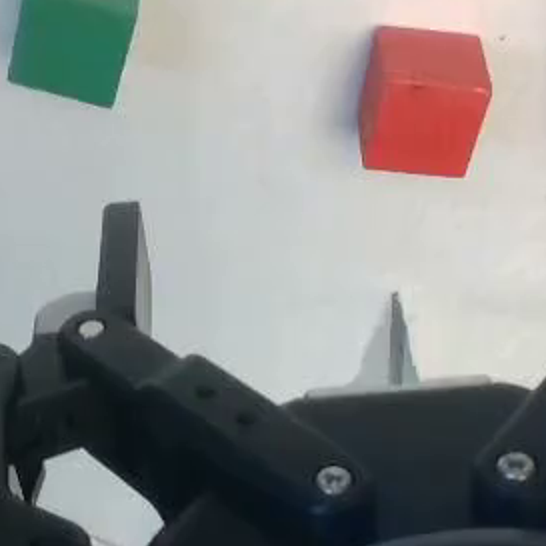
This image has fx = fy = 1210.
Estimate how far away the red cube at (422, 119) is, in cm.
55.9
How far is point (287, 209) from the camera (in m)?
0.66
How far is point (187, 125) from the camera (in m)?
0.62
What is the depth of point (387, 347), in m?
0.73
